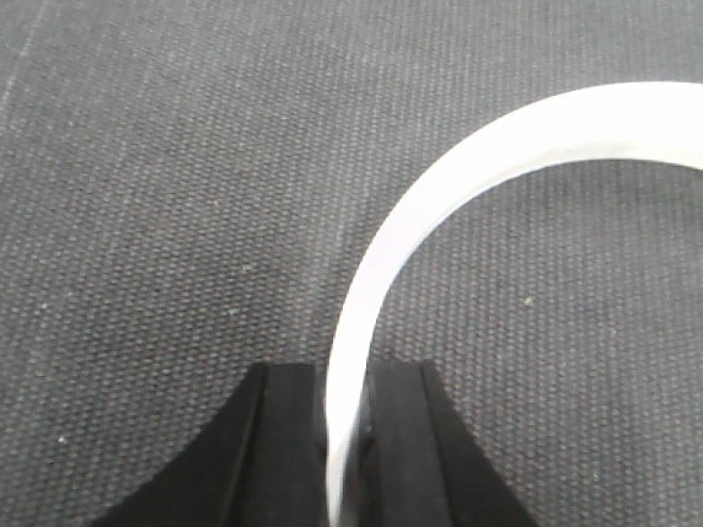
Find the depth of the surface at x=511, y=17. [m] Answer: 0.178 meters
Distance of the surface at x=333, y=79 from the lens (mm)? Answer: 163 millimeters
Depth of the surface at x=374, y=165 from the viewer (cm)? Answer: 15.6 centimeters
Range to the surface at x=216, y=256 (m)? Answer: 0.143 meters
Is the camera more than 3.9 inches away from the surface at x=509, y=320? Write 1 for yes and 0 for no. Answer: 1
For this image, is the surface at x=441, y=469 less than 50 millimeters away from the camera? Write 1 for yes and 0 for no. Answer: 0
